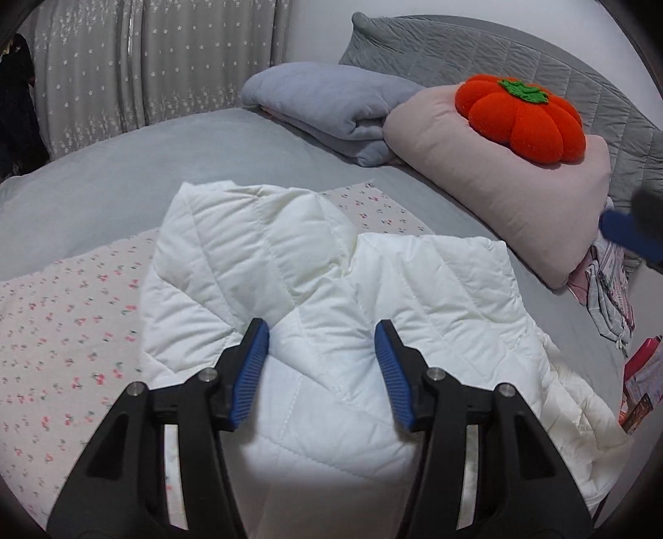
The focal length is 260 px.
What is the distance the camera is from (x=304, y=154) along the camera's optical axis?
60.1 centimetres

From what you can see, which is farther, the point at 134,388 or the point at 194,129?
the point at 194,129

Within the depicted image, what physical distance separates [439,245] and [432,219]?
0.32 m

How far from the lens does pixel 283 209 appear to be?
0.15 meters

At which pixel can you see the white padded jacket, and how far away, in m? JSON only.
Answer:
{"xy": [331, 315], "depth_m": 0.122}

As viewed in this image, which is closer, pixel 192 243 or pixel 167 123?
pixel 192 243

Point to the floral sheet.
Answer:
(62, 331)

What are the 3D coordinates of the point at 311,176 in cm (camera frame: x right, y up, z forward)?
(-1.9, 18.3, 50.4)

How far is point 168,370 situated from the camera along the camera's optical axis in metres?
0.10

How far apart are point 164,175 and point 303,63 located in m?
0.82

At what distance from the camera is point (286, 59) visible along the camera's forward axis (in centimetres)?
173.3

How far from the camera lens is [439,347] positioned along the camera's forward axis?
0.13 metres

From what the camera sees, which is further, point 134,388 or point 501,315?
point 501,315

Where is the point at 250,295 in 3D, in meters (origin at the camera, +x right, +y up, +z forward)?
(-0.036, -0.015, 0.128)

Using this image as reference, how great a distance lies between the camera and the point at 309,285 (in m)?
0.13

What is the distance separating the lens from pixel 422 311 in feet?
0.45

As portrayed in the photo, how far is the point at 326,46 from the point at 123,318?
79.85 inches

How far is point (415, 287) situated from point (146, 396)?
0.14 m

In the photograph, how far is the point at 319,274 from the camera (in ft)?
0.45

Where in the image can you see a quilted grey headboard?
(497, 54)
